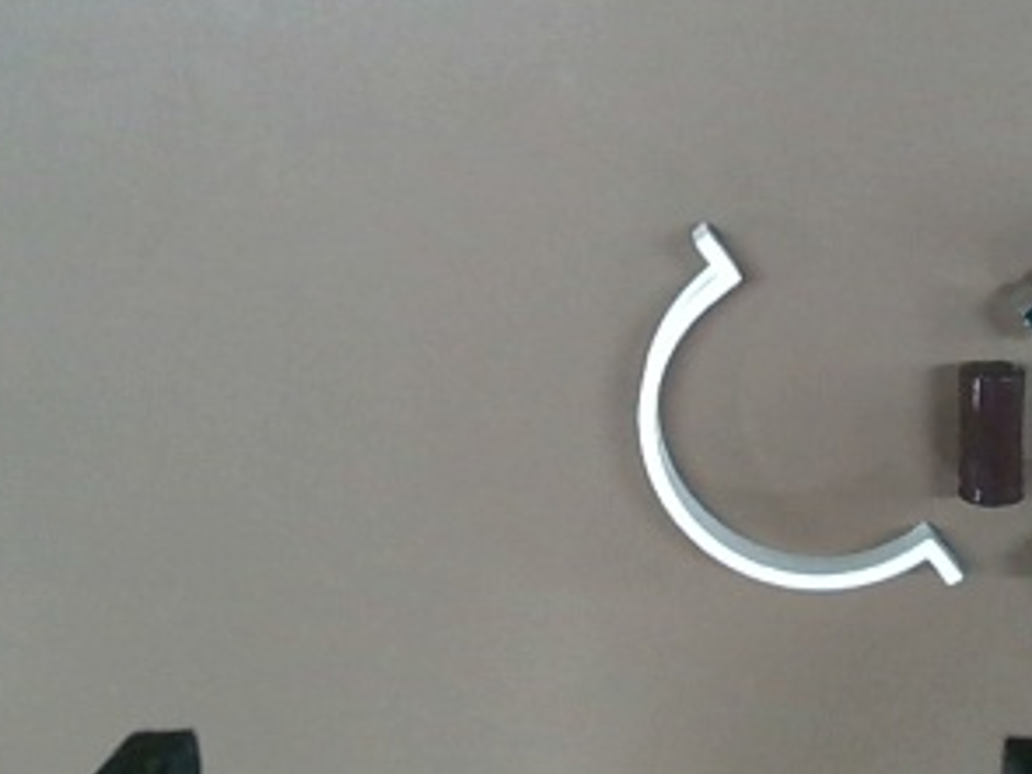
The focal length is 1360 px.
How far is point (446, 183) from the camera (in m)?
0.62
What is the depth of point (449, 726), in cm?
67.1
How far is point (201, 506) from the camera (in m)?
0.65
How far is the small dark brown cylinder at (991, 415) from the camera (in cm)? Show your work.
Physical size ≈ 6.6 cm
Endpoints: (991, 362), (991, 506)
Apparent size = 506 - 362 = 144 px
Depth = focal length · physical size / apparent size = 1360 · 6.6 / 144 = 62.3 cm
